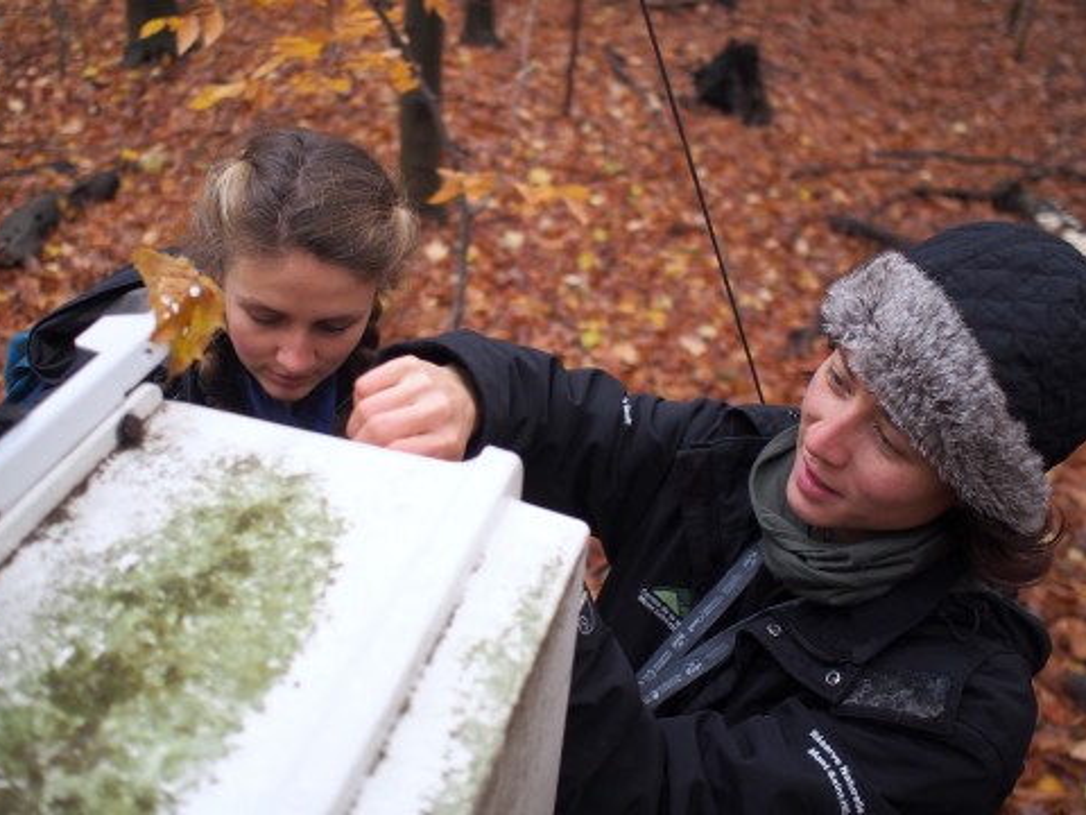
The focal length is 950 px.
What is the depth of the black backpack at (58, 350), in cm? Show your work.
Opposite edges: (4, 386), (141, 278)
Real size ≈ 11.8 cm
Apparent size = √((141 − 4)² + (386 − 278)²) = 174 px
Depth = focal length × real size ÷ apparent size = 950 × 11.8 ÷ 174 = 64.4 cm
